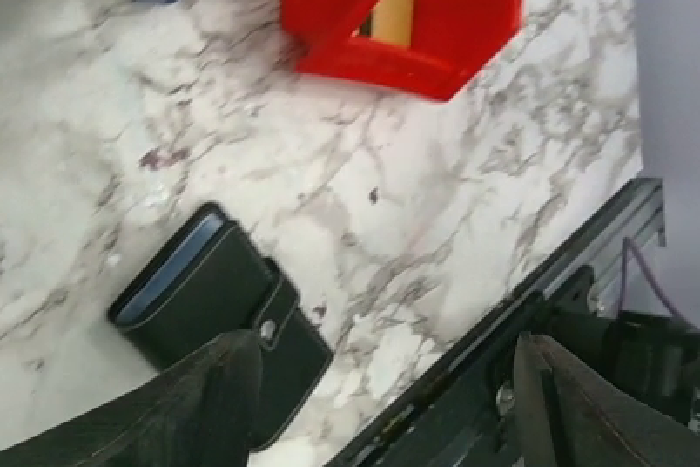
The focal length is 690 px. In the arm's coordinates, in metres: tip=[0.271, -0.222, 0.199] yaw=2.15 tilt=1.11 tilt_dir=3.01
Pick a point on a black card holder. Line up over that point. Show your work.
Black card holder: pixel (208, 288)
Going straight down, the gripper lands at: (14, 274)
Gap right in the picture ≈ 0.071 m
Gap up in the picture ≈ -0.012 m
Picture right, in the arm's axes = (cos(yaw), sin(yaw)) = (cos(2.15), sin(2.15)) = (-0.547, 0.837)
Picture up, in the arm's axes = (-sin(yaw), cos(yaw)) = (-0.837, -0.547)
Move = gap right × picture right + gap up × picture up = 0.071 × (-0.547, 0.837) + (-0.012) × (-0.837, -0.547) = (-0.029, 0.066) m
Goal = tip + move = (0.271, -0.222) + (-0.029, 0.066) = (0.242, -0.156) m
Length of the move = √((-0.029)² + 0.066²) = 0.072 m
Lined up before moving (within 0.02 m)? 0.072 ≥ 0.02, so no
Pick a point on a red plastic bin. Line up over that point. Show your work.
Red plastic bin: pixel (467, 14)
Going straight down, the gripper lands at: (14, 274)
Gap right in the picture ≈ 0.233 m
Gap up in the picture ≈ 0.130 m
Picture right, in the arm's axes = (cos(yaw), sin(yaw)) = (cos(2.15), sin(2.15)) = (-0.547, 0.837)
Picture up, in the arm's axes = (-sin(yaw), cos(yaw)) = (-0.837, -0.547)
Move = gap right × picture right + gap up × picture up = 0.233 × (-0.547, 0.837) + 0.130 × (-0.837, -0.547) = (-0.236, 0.124) m
Goal = tip + move = (0.271, -0.222) + (-0.236, 0.124) = (0.035, -0.098) m
Length of the move = √((-0.236)² + 0.124²) = 0.267 m
Lined up before moving (within 0.02 m)? 0.267 ≥ 0.02, so no
